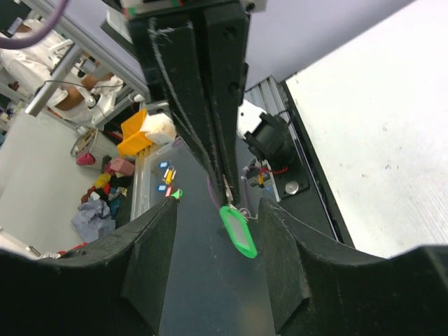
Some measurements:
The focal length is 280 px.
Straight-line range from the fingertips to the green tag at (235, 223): five centimetres.
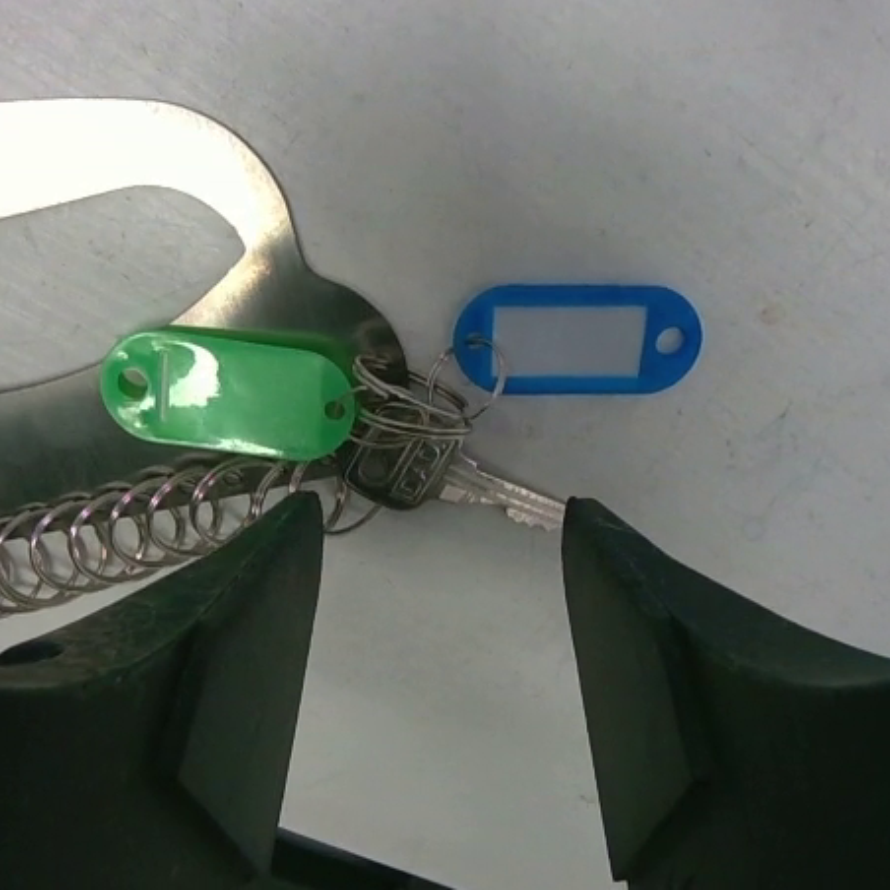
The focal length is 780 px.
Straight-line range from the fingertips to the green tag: five centimetres.
